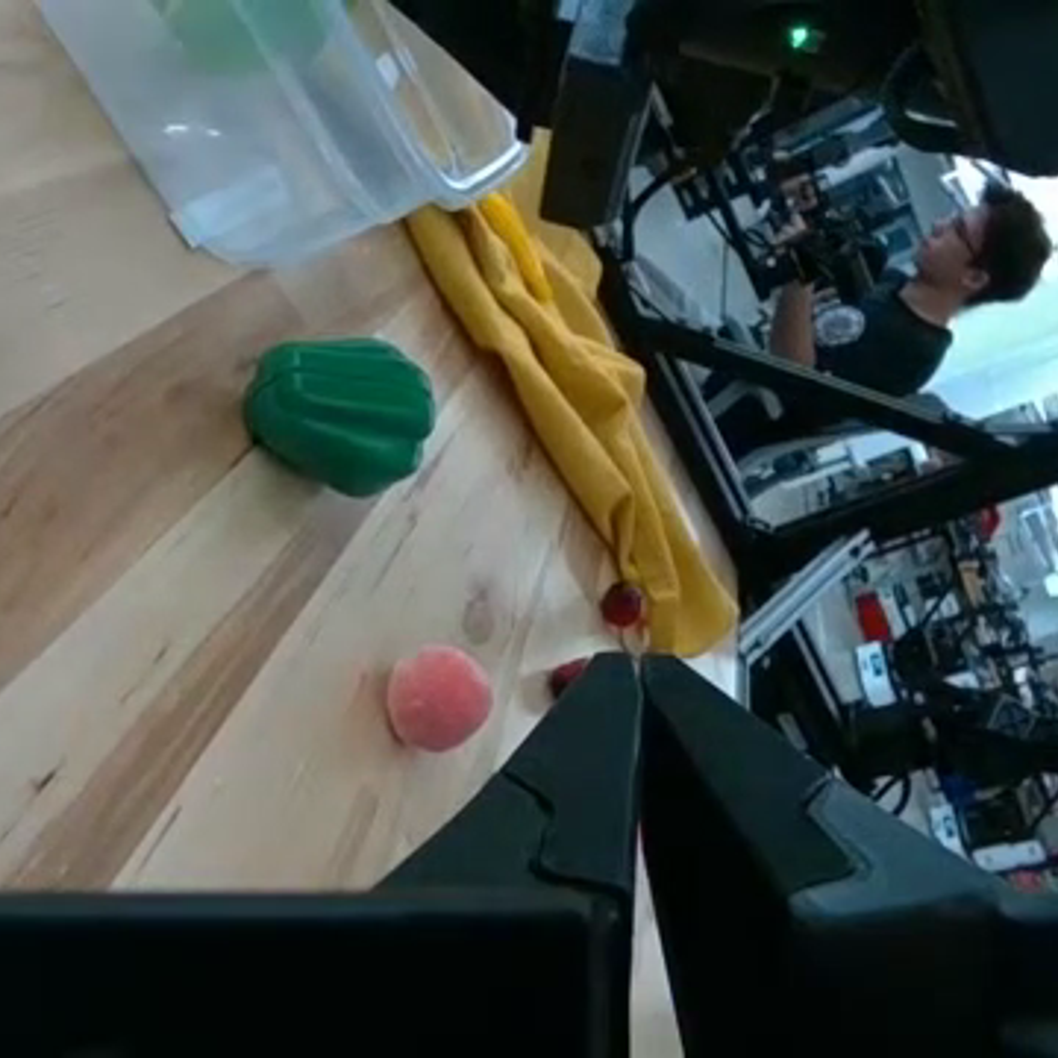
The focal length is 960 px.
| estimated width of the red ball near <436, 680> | 3 cm. |
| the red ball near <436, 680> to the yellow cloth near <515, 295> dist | 26 cm. |
